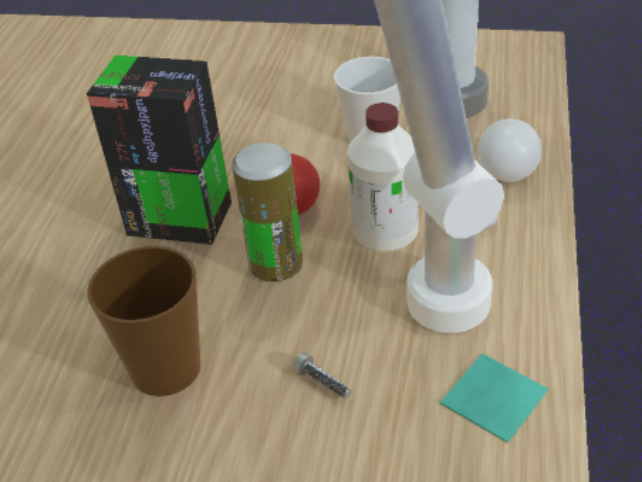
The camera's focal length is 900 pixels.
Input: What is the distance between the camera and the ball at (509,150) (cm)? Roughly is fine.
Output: 92
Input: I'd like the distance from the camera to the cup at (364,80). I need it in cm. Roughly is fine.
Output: 103
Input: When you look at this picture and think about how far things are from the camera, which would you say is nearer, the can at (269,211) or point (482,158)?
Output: can at (269,211)
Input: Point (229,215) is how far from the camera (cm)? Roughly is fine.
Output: 96
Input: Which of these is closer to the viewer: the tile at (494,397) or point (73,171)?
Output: tile at (494,397)
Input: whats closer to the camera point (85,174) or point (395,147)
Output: point (395,147)
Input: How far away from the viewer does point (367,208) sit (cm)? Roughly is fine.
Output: 87
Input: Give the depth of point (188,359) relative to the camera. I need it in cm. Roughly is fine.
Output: 77
